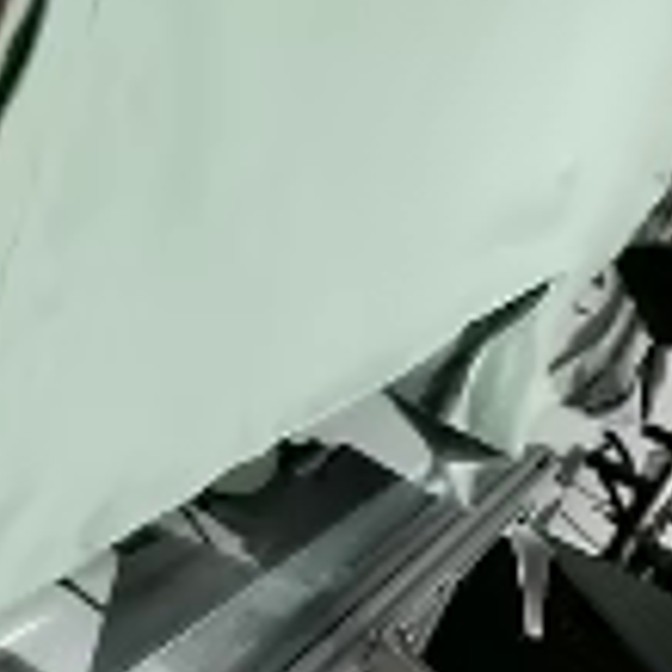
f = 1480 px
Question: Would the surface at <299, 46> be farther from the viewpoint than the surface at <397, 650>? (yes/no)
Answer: No

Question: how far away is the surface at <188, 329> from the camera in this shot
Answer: The surface at <188, 329> sits about 13.6 inches away.

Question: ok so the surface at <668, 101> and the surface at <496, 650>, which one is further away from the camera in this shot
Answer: The surface at <496, 650> lies farther out.

